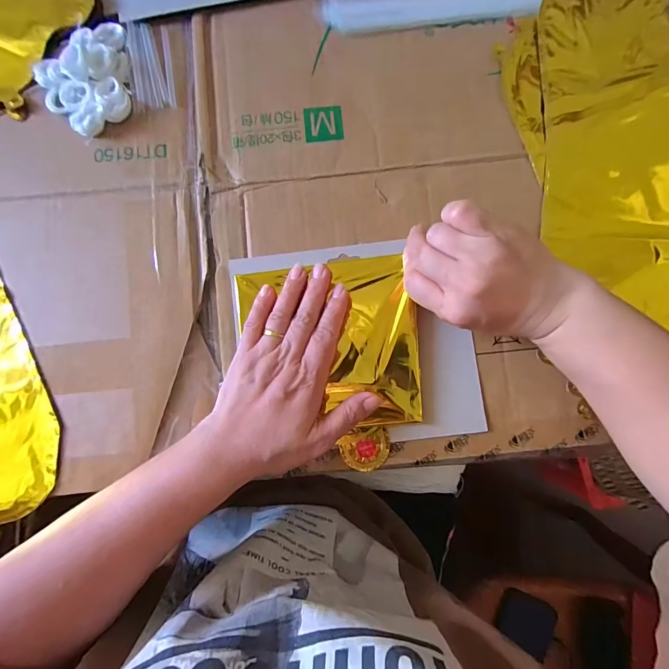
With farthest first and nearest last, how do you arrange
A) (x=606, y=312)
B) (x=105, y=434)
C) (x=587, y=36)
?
(x=587, y=36) → (x=105, y=434) → (x=606, y=312)

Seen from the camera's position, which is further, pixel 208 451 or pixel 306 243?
pixel 306 243

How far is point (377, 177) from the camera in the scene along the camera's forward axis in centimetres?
32.1

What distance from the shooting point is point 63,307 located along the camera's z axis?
0.316 m

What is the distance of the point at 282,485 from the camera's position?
0.422 meters

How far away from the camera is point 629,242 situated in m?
0.310

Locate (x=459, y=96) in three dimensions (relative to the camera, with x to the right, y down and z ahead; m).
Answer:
(0.110, -0.209, 0.326)

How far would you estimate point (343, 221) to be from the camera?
31.7cm

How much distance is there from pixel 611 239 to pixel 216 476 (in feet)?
1.199

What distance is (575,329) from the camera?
0.794 feet

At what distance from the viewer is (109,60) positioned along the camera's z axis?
32.8 centimetres

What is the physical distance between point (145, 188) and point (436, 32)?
300 mm

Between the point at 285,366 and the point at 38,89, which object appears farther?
the point at 38,89

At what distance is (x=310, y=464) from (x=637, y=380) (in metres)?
0.228

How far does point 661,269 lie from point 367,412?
0.268m

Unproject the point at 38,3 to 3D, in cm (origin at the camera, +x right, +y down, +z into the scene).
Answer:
(-28.0, -31.4, 35.1)

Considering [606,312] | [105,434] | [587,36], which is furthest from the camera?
[587,36]

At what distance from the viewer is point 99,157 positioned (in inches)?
13.01

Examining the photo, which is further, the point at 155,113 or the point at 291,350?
the point at 155,113

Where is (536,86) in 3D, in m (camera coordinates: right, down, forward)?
(0.178, -0.218, 0.327)

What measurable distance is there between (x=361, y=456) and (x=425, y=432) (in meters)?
0.055

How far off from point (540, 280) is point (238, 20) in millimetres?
357

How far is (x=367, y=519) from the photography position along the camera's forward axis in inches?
17.03
